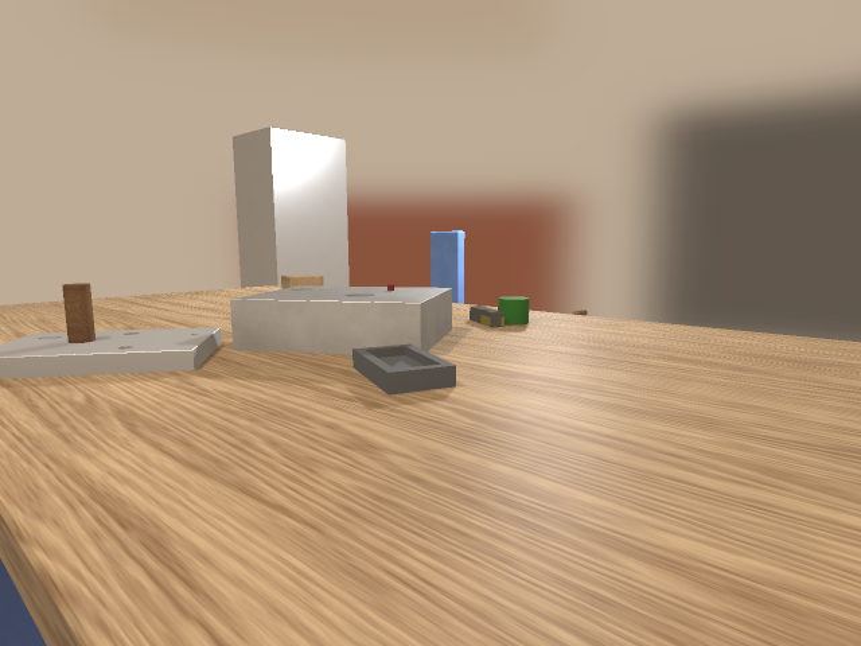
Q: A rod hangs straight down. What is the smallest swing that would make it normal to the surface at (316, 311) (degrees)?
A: Around 90 deg
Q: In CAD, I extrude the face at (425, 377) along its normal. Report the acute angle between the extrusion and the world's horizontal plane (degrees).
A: Around 0 deg
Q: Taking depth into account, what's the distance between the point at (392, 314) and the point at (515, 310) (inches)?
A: Around 9 inches
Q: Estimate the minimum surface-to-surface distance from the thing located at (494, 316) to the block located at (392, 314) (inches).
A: Around 2 inches
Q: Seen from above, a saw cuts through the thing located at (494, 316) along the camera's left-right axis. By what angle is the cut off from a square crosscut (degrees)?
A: Around 18 deg
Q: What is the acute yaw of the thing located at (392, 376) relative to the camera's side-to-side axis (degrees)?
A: Around 66 deg
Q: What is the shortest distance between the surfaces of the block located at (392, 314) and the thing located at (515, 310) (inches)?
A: Around 3 inches
